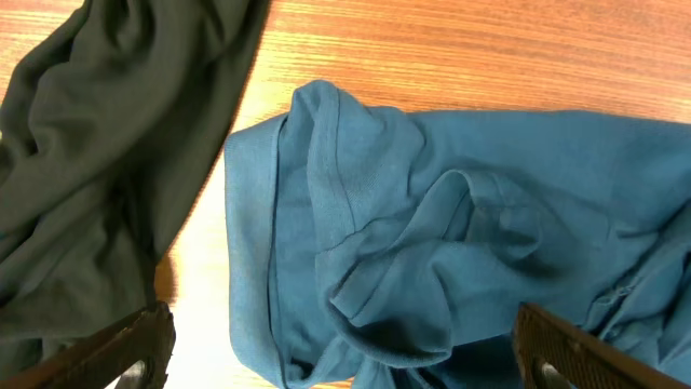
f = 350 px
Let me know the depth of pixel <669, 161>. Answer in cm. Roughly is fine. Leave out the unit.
27
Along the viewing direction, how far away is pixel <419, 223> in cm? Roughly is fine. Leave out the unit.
24
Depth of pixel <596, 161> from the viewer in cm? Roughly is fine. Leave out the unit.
27
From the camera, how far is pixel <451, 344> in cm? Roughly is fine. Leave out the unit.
21
